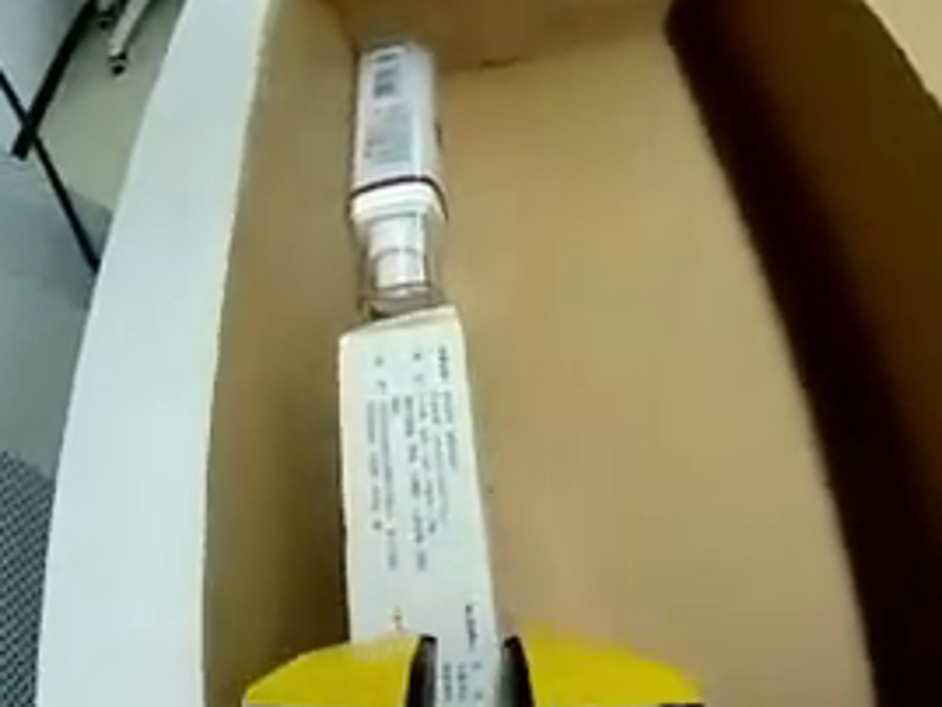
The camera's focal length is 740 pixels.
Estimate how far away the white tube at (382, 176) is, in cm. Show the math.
True size ~ 2.9 cm
Edges: (351, 176), (439, 176)
Size in the image = 439 - 351 = 88 px
Depth = focal length * true size / size in the image = 740 * 2.9 / 88 = 24.4 cm
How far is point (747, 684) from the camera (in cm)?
15.6
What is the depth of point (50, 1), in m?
1.795
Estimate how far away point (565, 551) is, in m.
0.185
